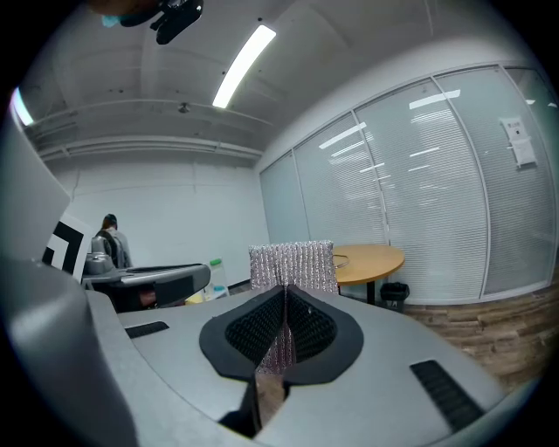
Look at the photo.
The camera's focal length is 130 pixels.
Prompt: Depth of the spot at (x=277, y=209) from the viewer?
Response: 2.53 metres

Prompt: the depth at the spot at (x=256, y=100)?
Response: 2.08 metres

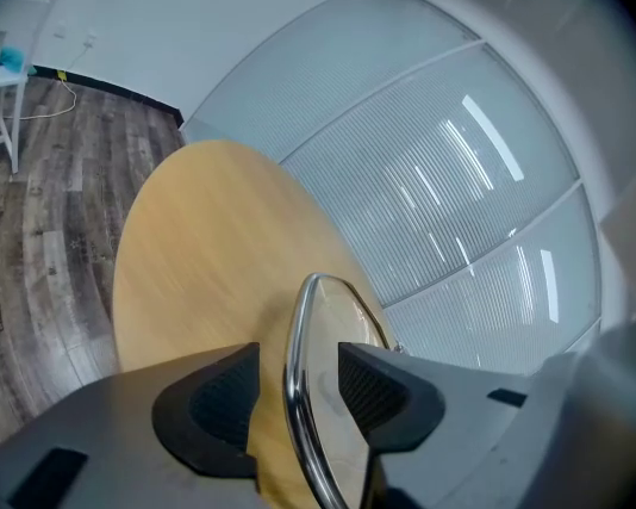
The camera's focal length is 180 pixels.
Prompt: Depth of the spot at (x=378, y=218) from the viewer?
Response: 0.94 metres

Prompt: the depth at the spot at (x=315, y=101)?
Response: 0.92 metres

